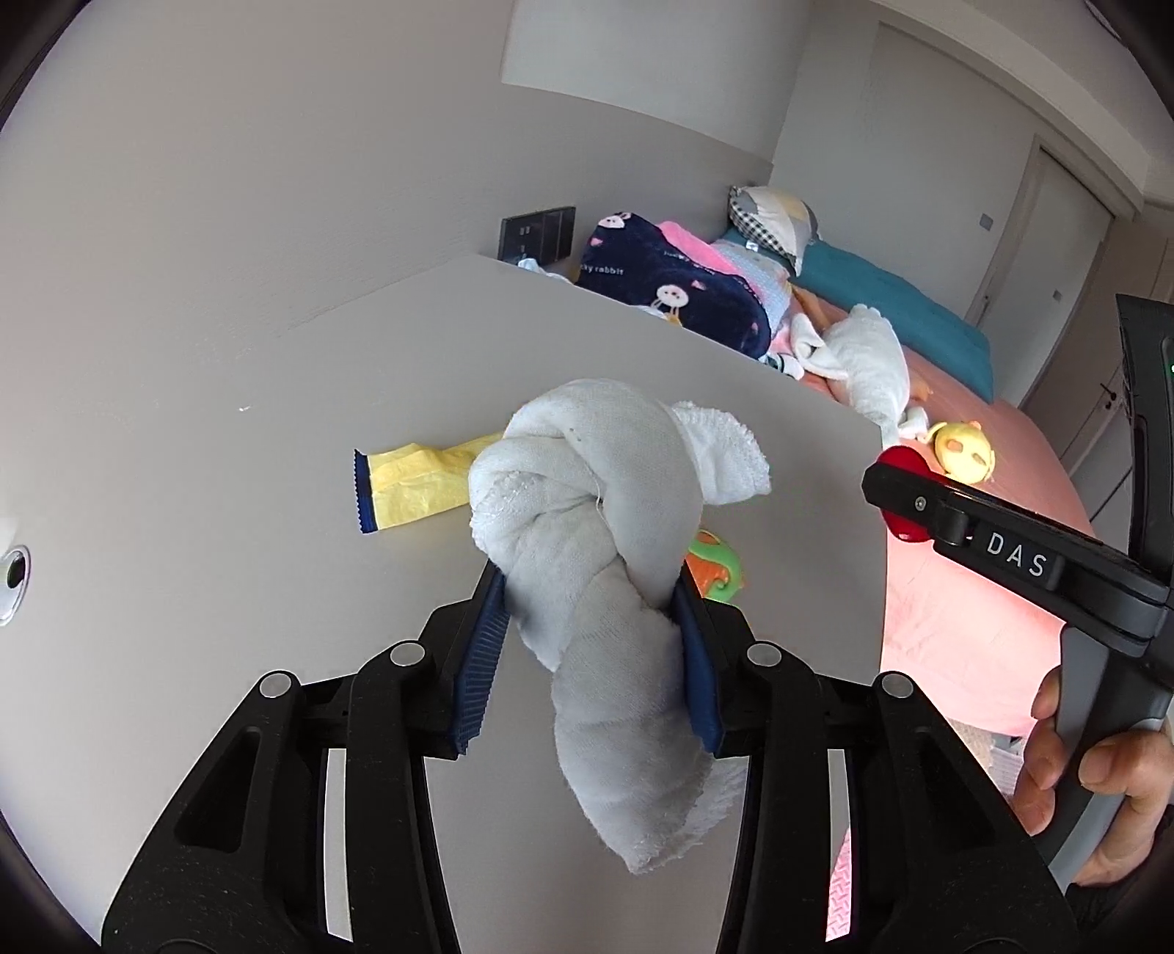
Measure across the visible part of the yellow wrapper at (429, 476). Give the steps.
Real size ≈ 3.3 cm
Opposite edges: (425, 446), (435, 513)
Apparent size = √((435 - 425)² + (513 - 446)²) = 68 px
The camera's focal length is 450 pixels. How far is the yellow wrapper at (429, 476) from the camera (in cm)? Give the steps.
Distance = focal length × real size / apparent size = 450 × 3.3 / 68 = 21.8 cm
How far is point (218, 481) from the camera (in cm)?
19.9
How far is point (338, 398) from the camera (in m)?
0.268
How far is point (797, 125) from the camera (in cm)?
191.3
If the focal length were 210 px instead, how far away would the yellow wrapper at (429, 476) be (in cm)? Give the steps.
Distance = focal length × real size / apparent size = 210 × 3.3 / 68 = 10.2 cm
